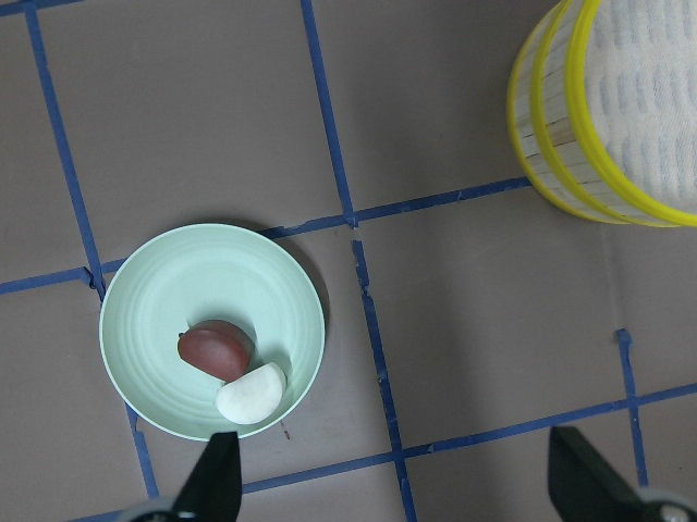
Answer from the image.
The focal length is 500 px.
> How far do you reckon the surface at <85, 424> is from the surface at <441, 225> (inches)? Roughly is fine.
approx. 15 in
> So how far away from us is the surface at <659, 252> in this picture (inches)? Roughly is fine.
approx. 19 in
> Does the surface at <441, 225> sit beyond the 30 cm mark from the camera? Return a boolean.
true
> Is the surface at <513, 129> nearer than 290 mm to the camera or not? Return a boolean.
false
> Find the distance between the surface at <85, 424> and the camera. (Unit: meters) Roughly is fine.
approx. 0.48 m
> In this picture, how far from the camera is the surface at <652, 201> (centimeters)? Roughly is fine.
approx. 37 cm
